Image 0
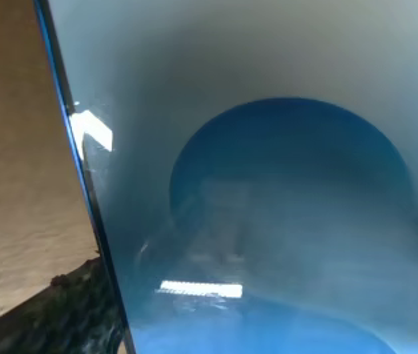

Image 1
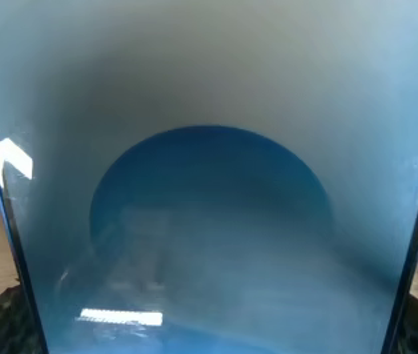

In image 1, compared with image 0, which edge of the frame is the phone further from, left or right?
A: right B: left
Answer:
A: right
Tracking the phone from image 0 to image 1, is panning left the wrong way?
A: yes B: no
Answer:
B: no
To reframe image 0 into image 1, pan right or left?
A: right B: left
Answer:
A: right
